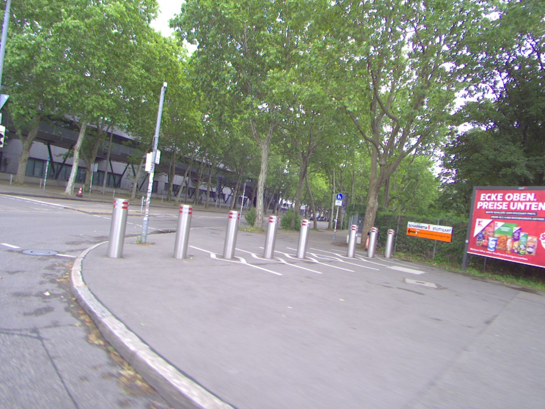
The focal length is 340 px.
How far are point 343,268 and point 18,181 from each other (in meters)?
34.3

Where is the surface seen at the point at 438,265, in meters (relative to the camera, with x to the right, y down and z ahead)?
(7.61, 2.69, 15.29)

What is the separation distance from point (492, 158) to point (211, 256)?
1879 centimetres

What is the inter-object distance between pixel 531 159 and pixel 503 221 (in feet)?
29.6

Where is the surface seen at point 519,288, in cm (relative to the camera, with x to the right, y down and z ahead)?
(827, 270, 1113)

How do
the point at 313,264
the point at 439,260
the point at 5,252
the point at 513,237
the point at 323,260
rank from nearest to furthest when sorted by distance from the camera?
the point at 5,252
the point at 313,264
the point at 323,260
the point at 513,237
the point at 439,260

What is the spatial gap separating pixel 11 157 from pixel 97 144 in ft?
61.0

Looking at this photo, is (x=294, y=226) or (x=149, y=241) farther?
(x=294, y=226)

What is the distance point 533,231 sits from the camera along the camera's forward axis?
39.3ft

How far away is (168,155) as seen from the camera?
171 ft

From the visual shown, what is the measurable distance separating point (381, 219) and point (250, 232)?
29.6 feet

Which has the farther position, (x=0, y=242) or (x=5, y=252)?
(x=0, y=242)

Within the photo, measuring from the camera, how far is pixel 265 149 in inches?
896

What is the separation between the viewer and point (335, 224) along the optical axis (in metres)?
49.0

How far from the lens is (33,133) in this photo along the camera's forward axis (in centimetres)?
3277

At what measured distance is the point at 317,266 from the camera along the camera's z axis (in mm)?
10128

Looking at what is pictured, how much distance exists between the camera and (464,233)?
15527mm

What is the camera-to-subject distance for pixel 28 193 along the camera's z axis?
25133 millimetres

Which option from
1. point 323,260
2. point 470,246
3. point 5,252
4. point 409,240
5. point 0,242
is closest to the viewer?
point 5,252

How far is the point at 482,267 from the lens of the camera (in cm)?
1445

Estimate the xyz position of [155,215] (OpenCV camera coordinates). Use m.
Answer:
(-7.89, 0.76, 22.66)

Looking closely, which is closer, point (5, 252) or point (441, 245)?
point (5, 252)

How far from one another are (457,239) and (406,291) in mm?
9719
